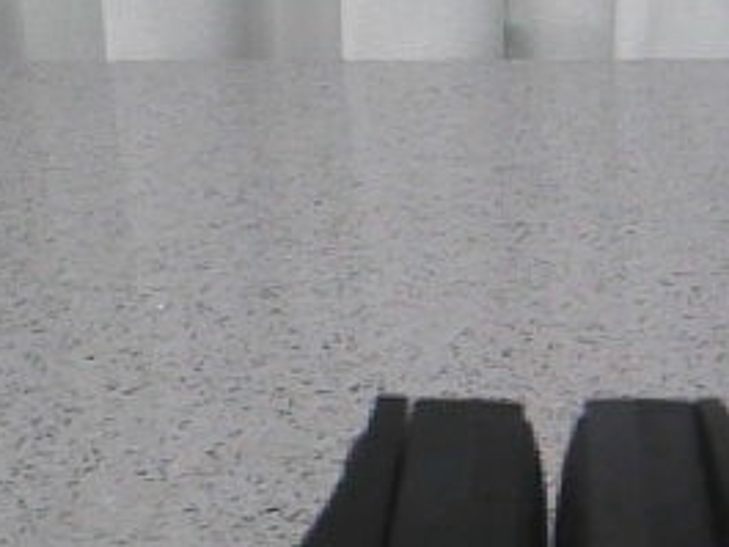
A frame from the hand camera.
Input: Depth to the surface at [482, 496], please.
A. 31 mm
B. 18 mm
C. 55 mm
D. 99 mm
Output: D.
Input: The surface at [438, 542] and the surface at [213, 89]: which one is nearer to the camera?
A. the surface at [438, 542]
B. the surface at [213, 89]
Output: A.
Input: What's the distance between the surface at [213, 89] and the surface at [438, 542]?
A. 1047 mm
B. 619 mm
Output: B.
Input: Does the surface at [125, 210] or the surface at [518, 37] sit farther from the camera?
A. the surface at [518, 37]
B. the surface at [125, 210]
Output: A.
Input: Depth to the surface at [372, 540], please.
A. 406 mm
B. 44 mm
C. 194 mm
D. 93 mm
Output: D.
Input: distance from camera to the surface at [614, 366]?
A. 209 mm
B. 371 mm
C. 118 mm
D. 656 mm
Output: B.
